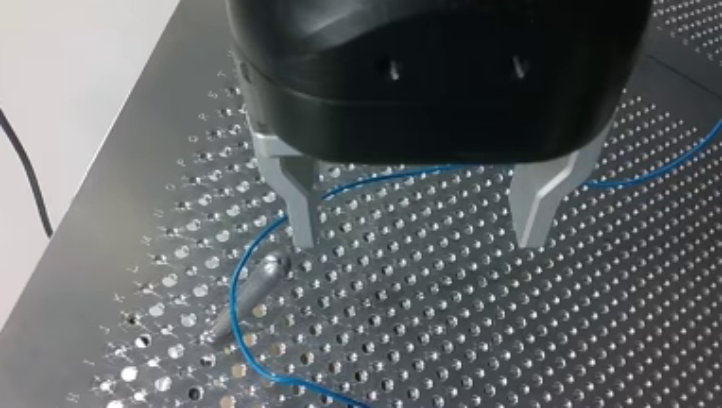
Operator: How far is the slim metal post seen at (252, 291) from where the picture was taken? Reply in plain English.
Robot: Maybe 10.1 in.
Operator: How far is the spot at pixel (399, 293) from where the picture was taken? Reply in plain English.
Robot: Maybe 16.7 in.
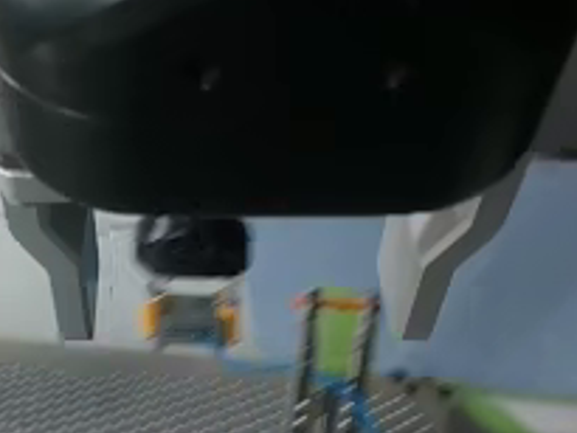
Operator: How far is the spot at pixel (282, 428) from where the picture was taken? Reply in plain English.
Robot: Maybe 24.2 in.
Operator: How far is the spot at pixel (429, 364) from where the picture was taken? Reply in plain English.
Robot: Maybe 38.2 in.
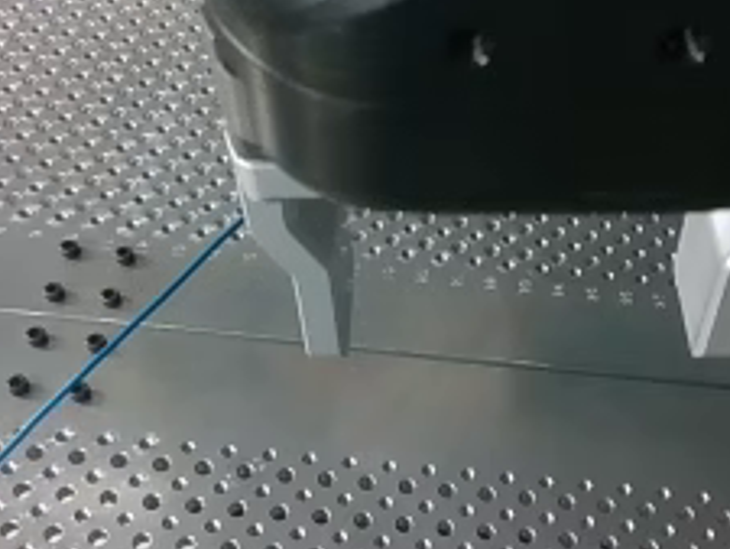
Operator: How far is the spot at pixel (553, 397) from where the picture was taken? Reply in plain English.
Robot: Maybe 20.4 in.
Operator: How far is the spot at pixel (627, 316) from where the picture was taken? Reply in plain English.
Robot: Maybe 21.9 in.
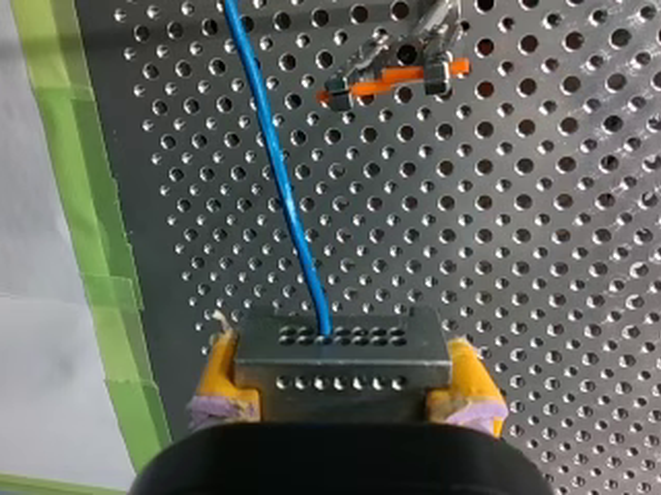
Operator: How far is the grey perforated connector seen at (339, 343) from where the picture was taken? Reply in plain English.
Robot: Maybe 4.8 in.
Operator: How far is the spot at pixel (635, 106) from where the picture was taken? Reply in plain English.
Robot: Maybe 11.8 in.
